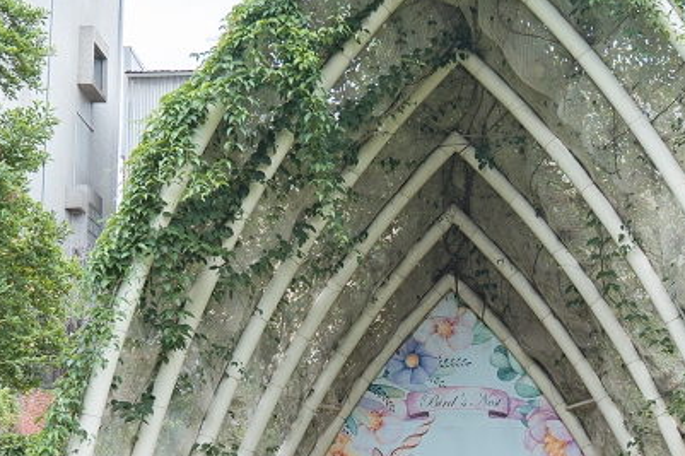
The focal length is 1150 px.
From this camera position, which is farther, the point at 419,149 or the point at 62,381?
the point at 419,149

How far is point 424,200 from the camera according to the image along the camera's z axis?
34.5ft

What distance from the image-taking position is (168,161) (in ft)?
22.3

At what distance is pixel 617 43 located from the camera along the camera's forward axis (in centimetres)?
717

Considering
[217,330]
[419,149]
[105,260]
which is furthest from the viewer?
[419,149]

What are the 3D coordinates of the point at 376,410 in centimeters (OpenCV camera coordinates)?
(34, 181, 1127)

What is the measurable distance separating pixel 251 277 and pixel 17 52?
5376 mm

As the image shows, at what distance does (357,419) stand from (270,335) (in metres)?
2.39

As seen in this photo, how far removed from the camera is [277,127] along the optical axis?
729cm

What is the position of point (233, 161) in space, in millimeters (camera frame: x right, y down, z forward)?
(-673, -411, 7327)

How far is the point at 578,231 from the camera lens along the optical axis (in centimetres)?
906

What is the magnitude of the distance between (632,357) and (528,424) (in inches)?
91.4

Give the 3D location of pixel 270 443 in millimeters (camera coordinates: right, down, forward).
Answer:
(-623, 1892, 10083)

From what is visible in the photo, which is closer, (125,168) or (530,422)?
(125,168)

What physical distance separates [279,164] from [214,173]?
777mm

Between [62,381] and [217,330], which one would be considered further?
[217,330]

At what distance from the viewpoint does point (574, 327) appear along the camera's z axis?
10079 mm

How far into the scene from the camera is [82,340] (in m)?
6.89

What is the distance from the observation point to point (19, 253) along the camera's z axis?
37.1ft

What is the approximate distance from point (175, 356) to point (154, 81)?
1508 cm

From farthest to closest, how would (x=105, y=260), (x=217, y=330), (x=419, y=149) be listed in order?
(x=419, y=149) → (x=217, y=330) → (x=105, y=260)

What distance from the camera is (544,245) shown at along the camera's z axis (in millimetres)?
9560

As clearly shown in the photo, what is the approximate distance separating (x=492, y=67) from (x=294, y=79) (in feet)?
7.54
